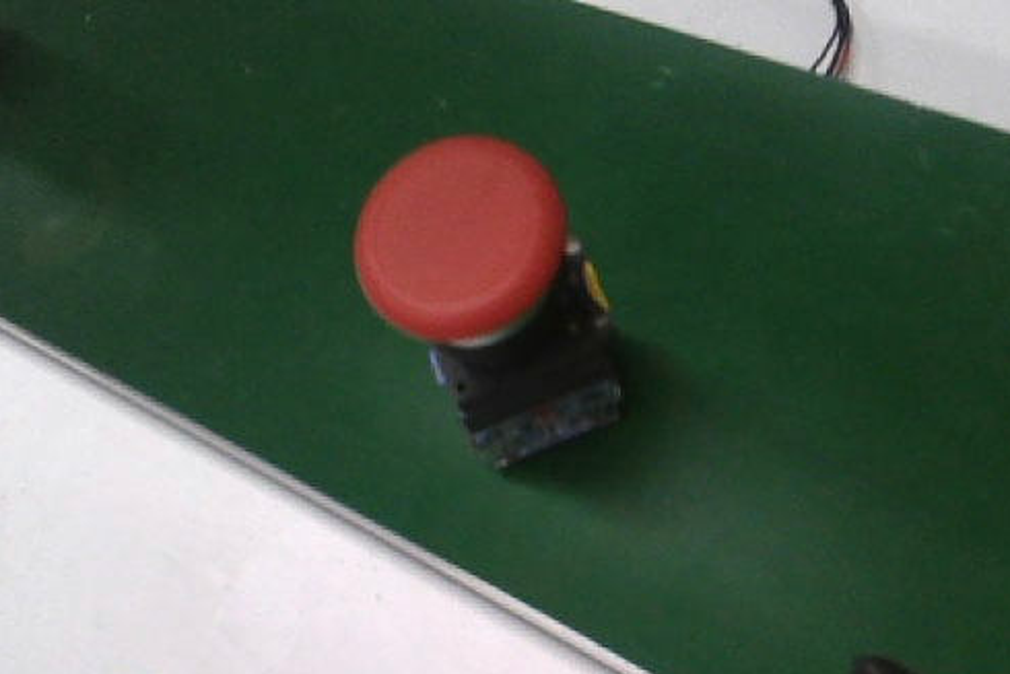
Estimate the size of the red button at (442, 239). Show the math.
Physical span ≈ 3.6 cm
Edge pixels: (355, 239), (563, 239)
Apparent span = 563 - 355 = 208 px
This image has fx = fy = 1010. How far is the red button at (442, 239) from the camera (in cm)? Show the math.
Distance from the camera = focal length × physical span / apparent span = 1010 × 3.6 / 208 = 17.5 cm
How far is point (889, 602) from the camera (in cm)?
21.2
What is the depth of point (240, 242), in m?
0.275
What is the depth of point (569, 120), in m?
0.263
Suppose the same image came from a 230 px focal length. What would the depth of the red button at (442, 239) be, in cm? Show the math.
Distance from the camera = focal length × physical span / apparent span = 230 × 3.6 / 208 = 4.0 cm
